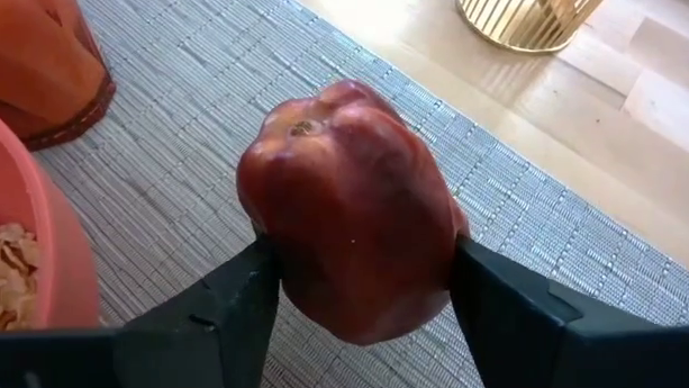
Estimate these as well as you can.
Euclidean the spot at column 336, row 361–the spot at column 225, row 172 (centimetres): 9.7
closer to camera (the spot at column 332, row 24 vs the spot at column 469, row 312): spot at column 469, row 312
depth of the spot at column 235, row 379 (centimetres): 6.8
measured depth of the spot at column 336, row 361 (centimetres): 14.4
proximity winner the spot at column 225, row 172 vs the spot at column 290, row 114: spot at column 290, row 114
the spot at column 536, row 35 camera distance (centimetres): 21.1
